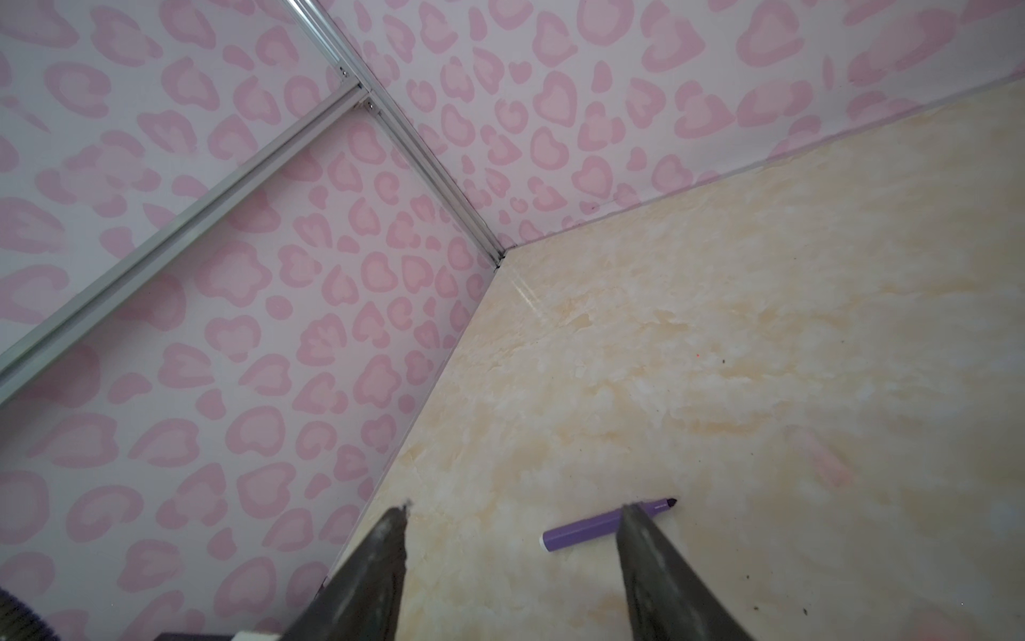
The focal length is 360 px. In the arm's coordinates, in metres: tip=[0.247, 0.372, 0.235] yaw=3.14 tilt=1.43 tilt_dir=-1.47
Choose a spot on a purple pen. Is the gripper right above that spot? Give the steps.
Purple pen: at (603, 524)
Where the gripper would land: below the image
Gap right in the image ≈ -0.060 m
Gap up in the image ≈ 0.097 m
Image right, in the arm's axes = (cos(yaw), sin(yaw)) = (cos(3.14), sin(3.14)) = (-1.000, 0.002)
Image up, in the arm's axes = (-sin(yaw), cos(yaw)) = (-0.002, -1.000)
Move = gap right * image right + gap up * image up = -0.060 * (-1.000, 0.002) + 0.097 * (-0.002, -1.000) = (0.060, -0.097) m
Target = tip + move = (0.247, 0.372) + (0.060, -0.097) = (0.307, 0.275) m
Length of the move = sqrt(0.060^2 + (-0.097)^2) = 0.114 m
Lined up (within 0.02 m)? 0.114 >= 0.02, so no
